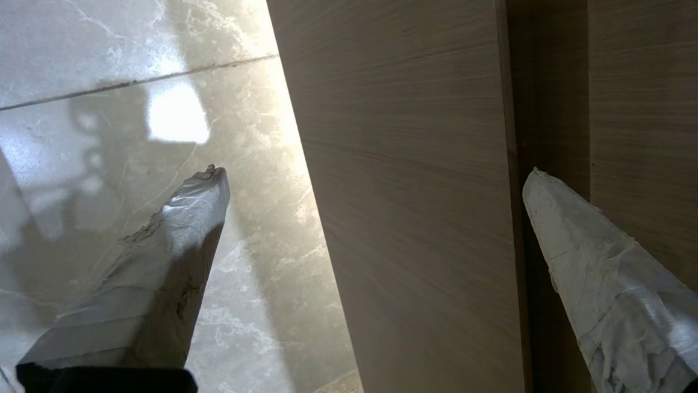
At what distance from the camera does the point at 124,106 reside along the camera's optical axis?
0.493 metres

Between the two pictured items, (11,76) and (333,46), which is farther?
(11,76)

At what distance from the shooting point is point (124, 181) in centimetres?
50.7

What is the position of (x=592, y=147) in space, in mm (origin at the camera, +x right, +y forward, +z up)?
(77, 122, 15)

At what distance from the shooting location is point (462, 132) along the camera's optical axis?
0.553ft

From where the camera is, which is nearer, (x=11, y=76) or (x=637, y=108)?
(x=637, y=108)

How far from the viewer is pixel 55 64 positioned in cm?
45.6

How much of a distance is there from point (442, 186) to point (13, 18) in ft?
1.726

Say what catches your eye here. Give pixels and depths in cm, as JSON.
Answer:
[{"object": "drawer", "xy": [405, 228], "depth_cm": 23.7}, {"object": "floor", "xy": [80, 59], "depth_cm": 46.6}]

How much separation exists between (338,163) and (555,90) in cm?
18.9

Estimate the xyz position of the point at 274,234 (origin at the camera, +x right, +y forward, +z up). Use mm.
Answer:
(-118, 607, -59)

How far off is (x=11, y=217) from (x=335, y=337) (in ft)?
1.654

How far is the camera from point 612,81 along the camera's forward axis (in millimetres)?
110

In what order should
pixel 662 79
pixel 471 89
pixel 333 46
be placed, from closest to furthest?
pixel 662 79 → pixel 471 89 → pixel 333 46

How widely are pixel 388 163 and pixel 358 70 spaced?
0.056 m

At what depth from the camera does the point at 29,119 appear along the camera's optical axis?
45.4 centimetres

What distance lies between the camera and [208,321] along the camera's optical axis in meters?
0.590

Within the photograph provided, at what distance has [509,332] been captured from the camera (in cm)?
18.6
